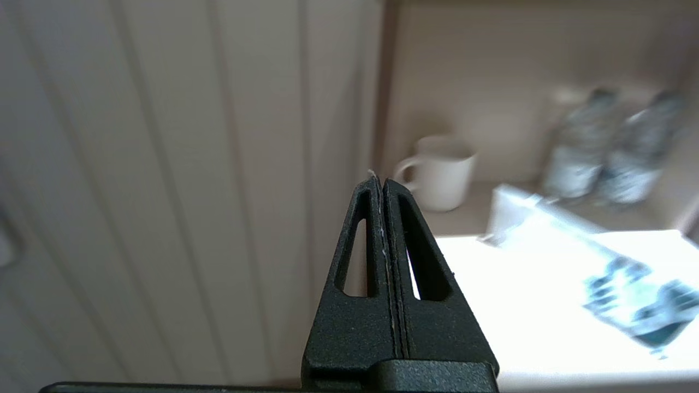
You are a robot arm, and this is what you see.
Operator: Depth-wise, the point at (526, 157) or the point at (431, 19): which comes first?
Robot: The point at (431, 19).
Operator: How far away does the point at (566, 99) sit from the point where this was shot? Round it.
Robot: ~58 cm.
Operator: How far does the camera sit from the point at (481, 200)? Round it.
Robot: ~60 cm.
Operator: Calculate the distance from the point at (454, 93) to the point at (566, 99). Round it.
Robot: ~19 cm.
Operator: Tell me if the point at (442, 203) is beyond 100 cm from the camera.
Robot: No.
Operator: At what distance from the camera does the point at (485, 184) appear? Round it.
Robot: ~64 cm.
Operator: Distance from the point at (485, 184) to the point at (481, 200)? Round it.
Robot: ~5 cm.
